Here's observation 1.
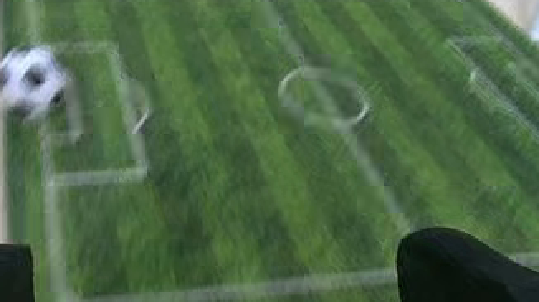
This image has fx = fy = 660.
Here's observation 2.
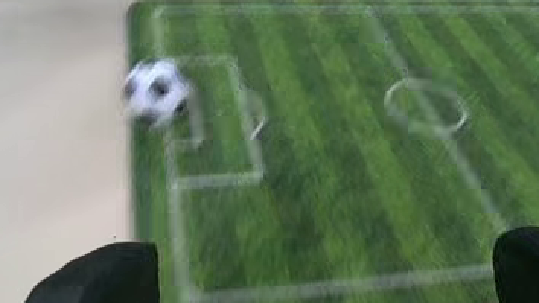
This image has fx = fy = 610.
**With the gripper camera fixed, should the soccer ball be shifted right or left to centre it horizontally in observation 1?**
right

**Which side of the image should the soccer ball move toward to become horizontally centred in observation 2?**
right

